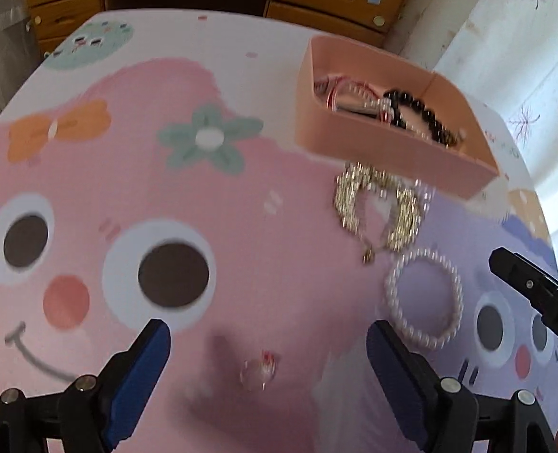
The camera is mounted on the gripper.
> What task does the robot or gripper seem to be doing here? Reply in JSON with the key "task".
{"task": "picking up small jewelry pieces and putting them in a box"}
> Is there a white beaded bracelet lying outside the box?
Yes, there is.
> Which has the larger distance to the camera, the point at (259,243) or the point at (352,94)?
the point at (352,94)
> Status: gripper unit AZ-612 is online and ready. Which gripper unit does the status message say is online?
AZ-612
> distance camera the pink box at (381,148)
approx. 20.3 cm
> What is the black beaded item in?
The black beaded item is in the open pinkish box.
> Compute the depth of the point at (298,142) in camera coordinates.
approx. 22.1 cm
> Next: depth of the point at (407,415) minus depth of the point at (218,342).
approx. -7.9 cm
